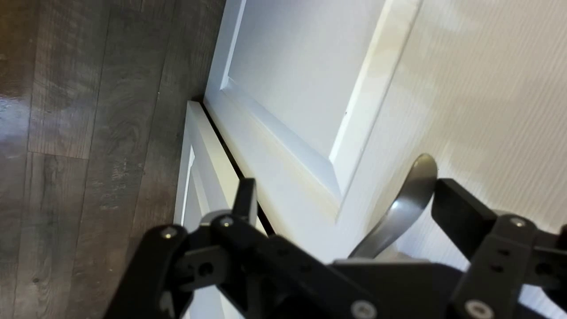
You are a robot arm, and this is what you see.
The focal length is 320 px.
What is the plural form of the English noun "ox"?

The plural is "oxen".

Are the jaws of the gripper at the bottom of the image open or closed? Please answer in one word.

Open

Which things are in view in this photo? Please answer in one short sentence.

The photo shows panelled cabinetry, a curved metal handle, a plank floor and part of a gripper.

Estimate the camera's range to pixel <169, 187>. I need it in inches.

43.7 inches

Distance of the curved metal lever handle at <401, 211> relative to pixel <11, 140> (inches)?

43.5 inches

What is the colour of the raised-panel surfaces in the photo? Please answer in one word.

White

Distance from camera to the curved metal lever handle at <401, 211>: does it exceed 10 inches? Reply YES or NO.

NO

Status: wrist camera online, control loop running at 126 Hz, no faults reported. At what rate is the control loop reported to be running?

126 Hz

